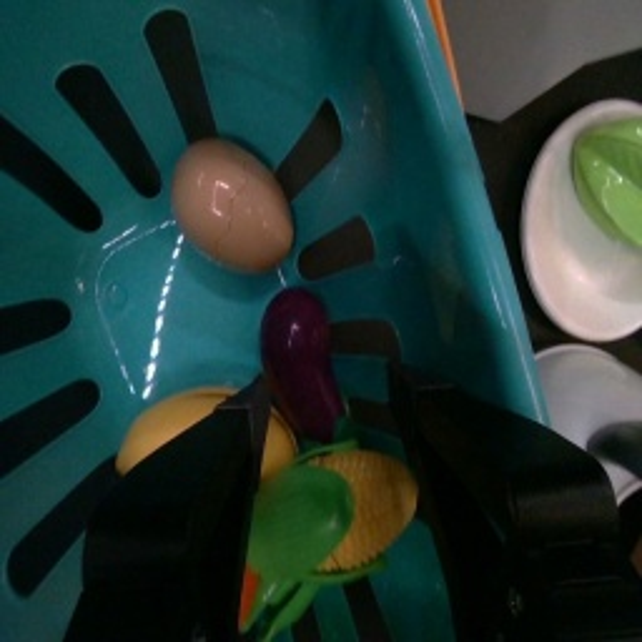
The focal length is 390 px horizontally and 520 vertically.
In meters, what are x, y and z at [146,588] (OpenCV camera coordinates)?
(-0.031, 0.035, 0.069)

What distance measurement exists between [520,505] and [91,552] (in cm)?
7.7

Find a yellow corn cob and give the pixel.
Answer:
[377, 507]

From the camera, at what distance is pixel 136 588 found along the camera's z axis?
0.069 m

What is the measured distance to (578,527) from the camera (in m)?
0.071

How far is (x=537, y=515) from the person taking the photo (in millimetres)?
71

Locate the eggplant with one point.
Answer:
(307,352)

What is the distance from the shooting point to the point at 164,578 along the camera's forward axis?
2.71 inches

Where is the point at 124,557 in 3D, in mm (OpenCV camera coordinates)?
(-35, 31, 69)

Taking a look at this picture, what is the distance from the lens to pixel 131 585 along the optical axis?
2.71 inches

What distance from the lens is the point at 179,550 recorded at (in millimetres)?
69

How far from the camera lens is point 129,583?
0.226 feet

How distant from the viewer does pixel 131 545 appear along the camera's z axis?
2.72 inches

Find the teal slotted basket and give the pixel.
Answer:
(76, 277)

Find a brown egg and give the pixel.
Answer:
(231, 201)
